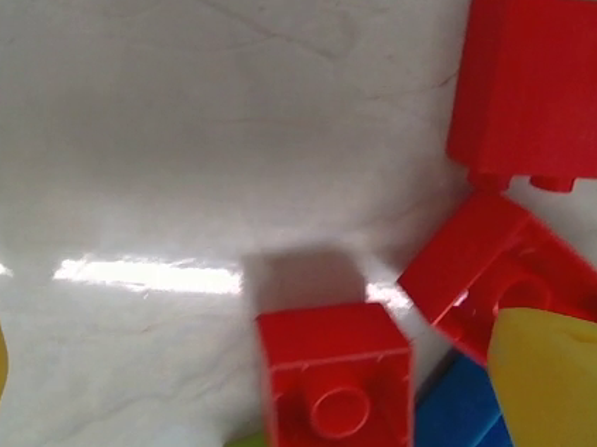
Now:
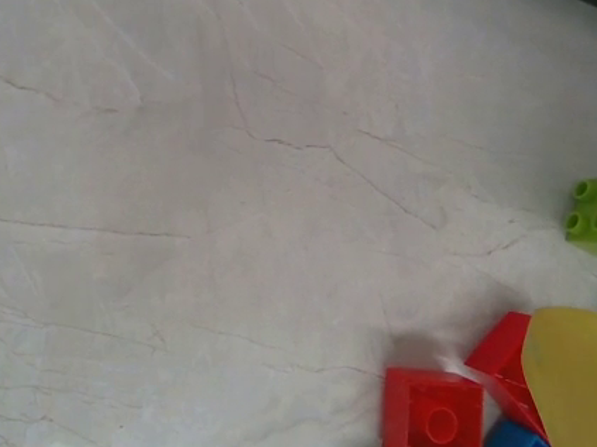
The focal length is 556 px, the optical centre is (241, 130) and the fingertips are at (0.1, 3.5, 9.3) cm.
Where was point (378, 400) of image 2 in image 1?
[255, 352]
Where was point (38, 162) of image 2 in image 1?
out of view
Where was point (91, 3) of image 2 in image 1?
out of view
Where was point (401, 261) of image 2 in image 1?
[269, 130]
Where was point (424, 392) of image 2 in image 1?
[308, 371]
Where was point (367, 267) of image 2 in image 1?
[203, 152]
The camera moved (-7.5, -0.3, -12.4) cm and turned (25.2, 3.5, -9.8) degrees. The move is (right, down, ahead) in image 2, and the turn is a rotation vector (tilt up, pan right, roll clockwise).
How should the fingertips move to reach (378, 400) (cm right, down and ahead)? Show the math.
Same point in image 1: (255, 352)
Lens distortion: small
With the camera's turn undone = (255, 352) rotated by (-25.2, -3.5, 9.8) degrees = (141, 721)
Shift in y = 721 - 400 = 321 px
Pixels from centre = 721 - 130 = 591 px
Depth = (focal length * move down - pixels from centre * move ahead) / shift = (556 * (-0.3) - 591 * (-12.4)) / 321 = (-166.8 - (-7328.4)) / 321 = 7161.6 / 321 = 22.3 cm
Right of the camera = (x - centre x) * depth / focal length = (378 - 241) * 22.3 / 556 = 5.5 cm
Down from the camera = (y - centre y) * depth / focal length = (400 - 130) * 22.3 / 556 = 10.8 cm
From the fingertips = (right, down, depth) - fingertips = (5.5, 10.8, 22.3) - (0.1, 3.5, 9.3) = (5.4, 7.3, 13.0) cm
Between the fingers? no
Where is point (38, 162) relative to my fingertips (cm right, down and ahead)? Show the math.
Same point in image 1: out of view, so can't triangulate
Depth: about 21.9 cm
Right of the camera = (x - centre x) * depth / focal length = (38 - 241) * 21.9 / 556 = -8.0 cm
Down from the camera = (y - centre y) * depth / focal length = (162 - 130) * 21.9 / 556 = 1.3 cm
From the fingertips = (right, down, depth) - fingertips = (-8.0, 1.3, 21.9) - (0.1, 3.5, 9.3) = (-8.1, -2.2, 12.6) cm
Between the fingers? no
